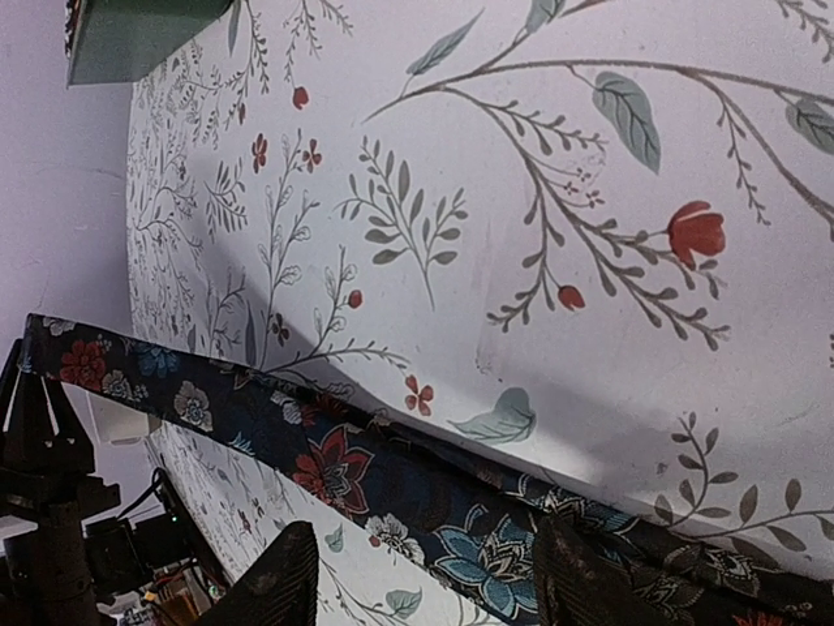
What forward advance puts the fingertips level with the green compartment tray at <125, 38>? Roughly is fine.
~0.20 m.
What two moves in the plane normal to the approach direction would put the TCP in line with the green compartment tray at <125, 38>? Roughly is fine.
Left 0.19 m, then up 0.16 m.
